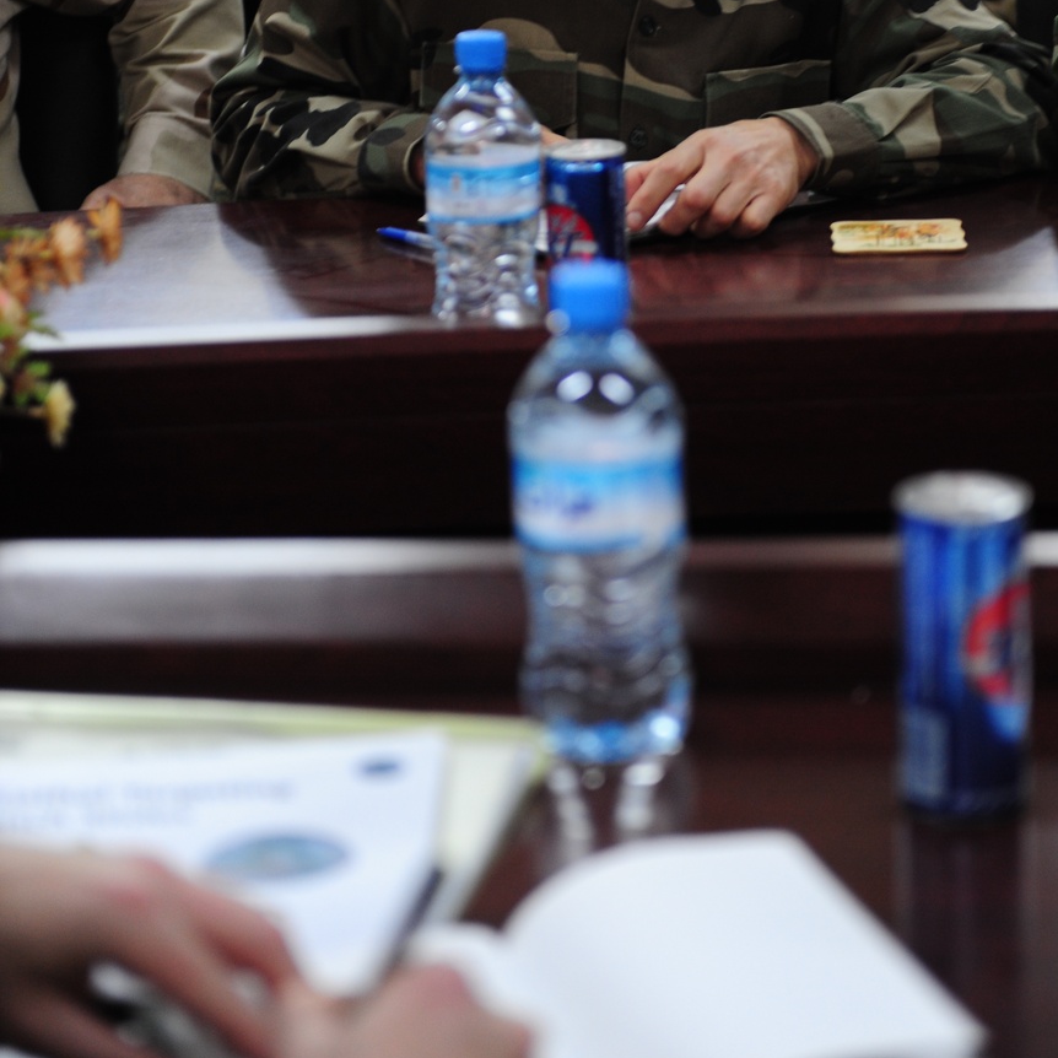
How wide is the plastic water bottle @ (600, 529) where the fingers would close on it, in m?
My estimate is 0.076 m.

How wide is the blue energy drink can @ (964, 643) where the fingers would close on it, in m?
My estimate is 0.055 m.

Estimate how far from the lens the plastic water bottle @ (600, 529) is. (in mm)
Approximately 1305 mm.

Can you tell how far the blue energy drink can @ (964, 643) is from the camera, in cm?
Depth: 125.9 cm.

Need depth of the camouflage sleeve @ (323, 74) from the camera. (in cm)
I'd estimate 212.4 cm.

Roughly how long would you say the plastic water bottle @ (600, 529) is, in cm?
Maybe 22.9 cm.

